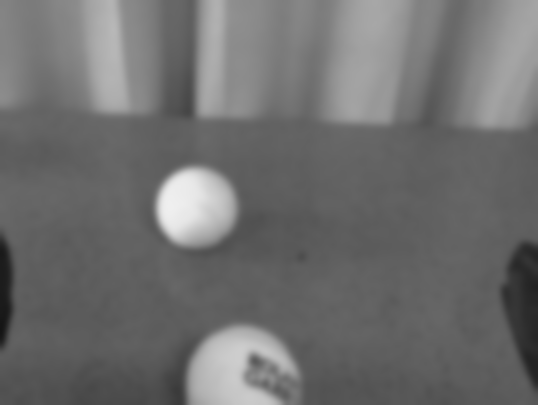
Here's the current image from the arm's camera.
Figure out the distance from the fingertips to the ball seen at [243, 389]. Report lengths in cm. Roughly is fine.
25
